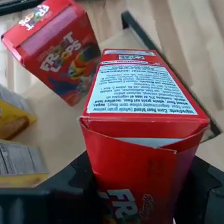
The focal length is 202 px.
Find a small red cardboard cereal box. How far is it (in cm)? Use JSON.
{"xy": [142, 118], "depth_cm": 5.7}
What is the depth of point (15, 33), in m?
0.177
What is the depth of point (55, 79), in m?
0.217
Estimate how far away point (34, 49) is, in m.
0.177
